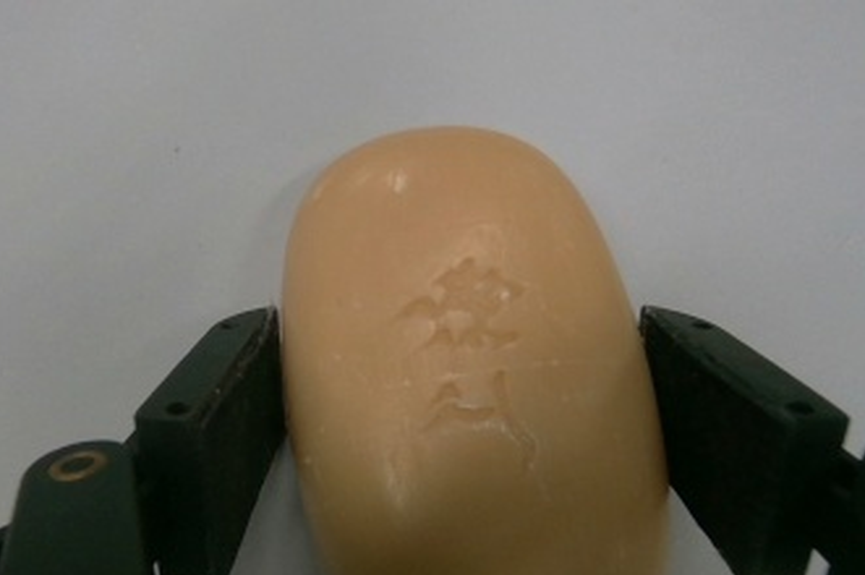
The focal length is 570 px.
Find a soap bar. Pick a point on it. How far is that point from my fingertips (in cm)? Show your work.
Where the fingertips would meet: at (448, 346), depth ≈ 11.2 cm
Soap bar: at (476, 437), depth ≈ 7.1 cm
Ahead = object depth - fingertip depth = 7.1 - 11.2 = -4.1 cm
Right of the fingertips ≈ 0.0 cm
Down from the fingertips ≈ 0.9 cm
Distance = √(ahead² + right² + down²) = √((-4.1)² + 0.0² + 0.9²) = 4.2 cm
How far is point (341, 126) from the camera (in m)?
0.122
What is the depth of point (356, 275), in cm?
8.0
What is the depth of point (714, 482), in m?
0.074
